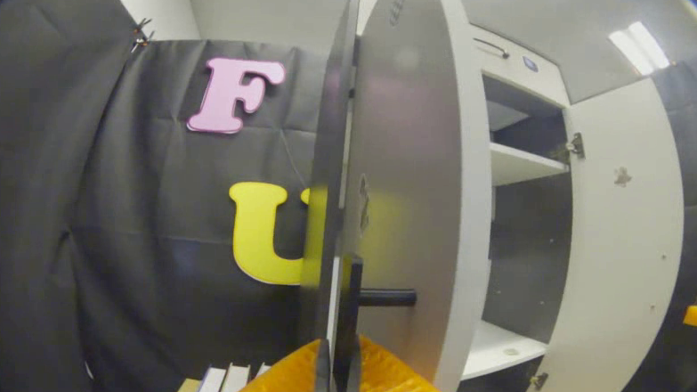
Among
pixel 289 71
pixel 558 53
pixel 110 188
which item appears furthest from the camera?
pixel 558 53

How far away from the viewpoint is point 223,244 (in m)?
0.207

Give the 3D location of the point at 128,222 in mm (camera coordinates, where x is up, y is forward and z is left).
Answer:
(-24, 179, 178)

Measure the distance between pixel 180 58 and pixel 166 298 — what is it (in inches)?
10.15

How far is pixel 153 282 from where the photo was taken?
0.592 ft

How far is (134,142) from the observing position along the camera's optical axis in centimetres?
19.3

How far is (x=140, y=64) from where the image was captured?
205 millimetres

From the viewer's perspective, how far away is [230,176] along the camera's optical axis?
0.219m

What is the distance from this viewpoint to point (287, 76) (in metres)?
0.247

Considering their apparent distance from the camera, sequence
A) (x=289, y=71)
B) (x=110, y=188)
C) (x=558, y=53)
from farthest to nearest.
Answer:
(x=558, y=53) > (x=289, y=71) > (x=110, y=188)

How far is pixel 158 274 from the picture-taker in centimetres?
18.4

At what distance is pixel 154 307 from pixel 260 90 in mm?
237

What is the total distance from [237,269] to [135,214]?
0.100 meters

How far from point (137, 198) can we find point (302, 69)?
0.661 ft

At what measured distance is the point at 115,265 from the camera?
168 mm

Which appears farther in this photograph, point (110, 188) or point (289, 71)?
point (289, 71)

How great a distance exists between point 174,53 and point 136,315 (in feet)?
0.937

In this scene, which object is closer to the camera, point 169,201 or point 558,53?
point 169,201

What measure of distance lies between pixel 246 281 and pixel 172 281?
0.063m

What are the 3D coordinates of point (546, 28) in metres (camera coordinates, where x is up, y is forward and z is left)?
(0.342, 0.328, -0.356)

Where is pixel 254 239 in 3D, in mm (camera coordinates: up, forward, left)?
(-38, 212, 74)

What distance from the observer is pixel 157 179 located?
196 millimetres
